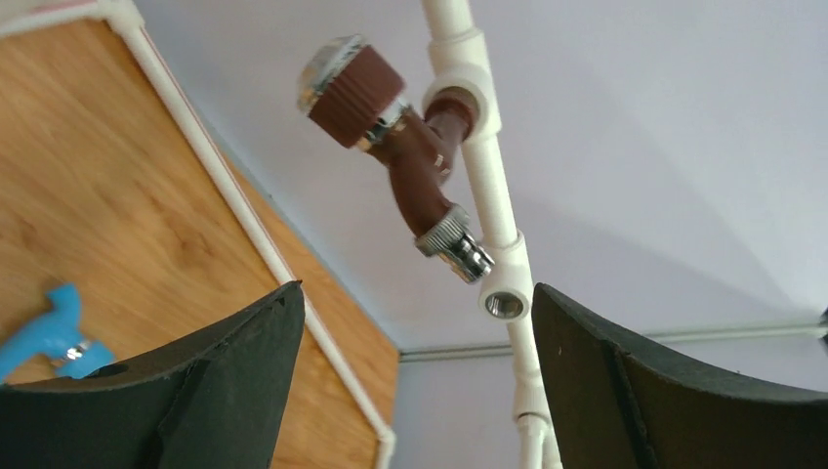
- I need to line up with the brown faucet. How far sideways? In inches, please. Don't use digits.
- One inch to the left.
